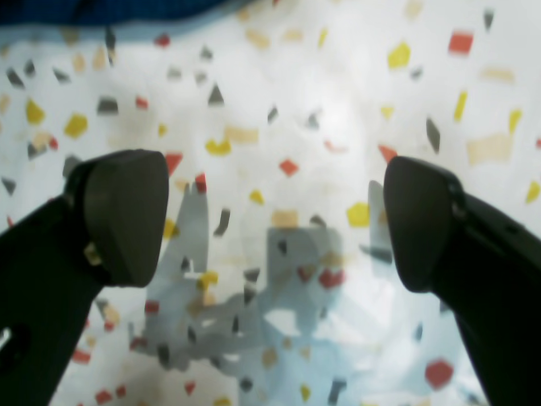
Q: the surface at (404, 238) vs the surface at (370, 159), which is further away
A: the surface at (370, 159)
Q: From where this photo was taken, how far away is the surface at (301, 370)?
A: 15.9 centimetres
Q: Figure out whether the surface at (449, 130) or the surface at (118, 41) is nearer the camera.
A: the surface at (449, 130)
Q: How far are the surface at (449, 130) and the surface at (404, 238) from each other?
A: 8.1 centimetres
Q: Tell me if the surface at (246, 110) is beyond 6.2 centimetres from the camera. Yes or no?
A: yes
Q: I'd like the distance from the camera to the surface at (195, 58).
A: 15.4 centimetres
